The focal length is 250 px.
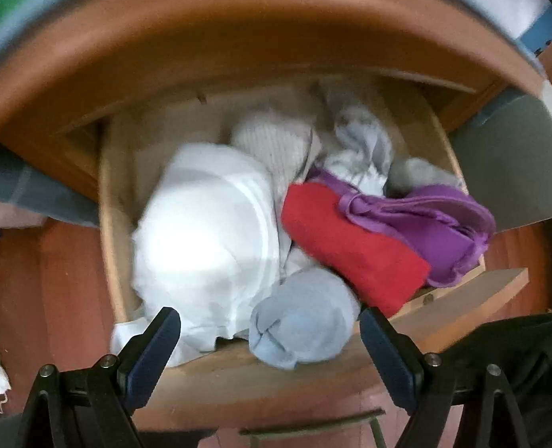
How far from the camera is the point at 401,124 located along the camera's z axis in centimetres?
27.5

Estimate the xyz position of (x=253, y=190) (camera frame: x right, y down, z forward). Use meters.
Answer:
(-0.018, -0.028, 0.200)

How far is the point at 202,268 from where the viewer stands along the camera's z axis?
170 mm

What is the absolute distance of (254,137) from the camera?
222 mm

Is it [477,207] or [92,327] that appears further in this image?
[92,327]

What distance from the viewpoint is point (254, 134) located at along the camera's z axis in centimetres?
22.2

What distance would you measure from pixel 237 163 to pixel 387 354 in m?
0.179

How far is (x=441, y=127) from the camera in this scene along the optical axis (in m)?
0.226

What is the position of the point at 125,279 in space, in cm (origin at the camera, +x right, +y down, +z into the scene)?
(-13.4, 4.8, 18.4)

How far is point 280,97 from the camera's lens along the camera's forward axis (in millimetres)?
278

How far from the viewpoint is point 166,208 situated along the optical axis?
0.606 feet

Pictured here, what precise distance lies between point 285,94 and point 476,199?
34.6 centimetres

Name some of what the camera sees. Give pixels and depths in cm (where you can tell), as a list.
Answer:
- purple bra [431,226]: 15.2 cm
- white bra [208,234]: 17.7 cm
- wooden drawer [467,302]

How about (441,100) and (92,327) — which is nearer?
(441,100)

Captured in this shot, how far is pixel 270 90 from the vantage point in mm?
277

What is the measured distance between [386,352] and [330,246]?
93 millimetres

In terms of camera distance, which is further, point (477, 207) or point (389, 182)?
point (389, 182)

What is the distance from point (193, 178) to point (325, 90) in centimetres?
20.2
